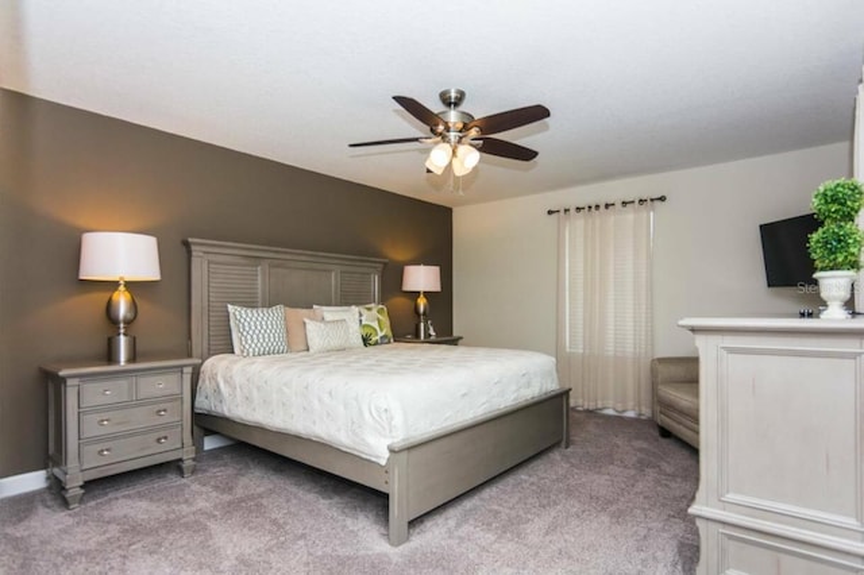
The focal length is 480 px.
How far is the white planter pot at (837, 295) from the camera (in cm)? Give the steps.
Endpoints: (834, 270), (834, 319)
Physical span ≈ 17.9 cm
Apparent span = 319 - 270 = 49 px
Depth = focal length * physical span / apparent span = 480 * 17.9 / 49 = 175.3 cm
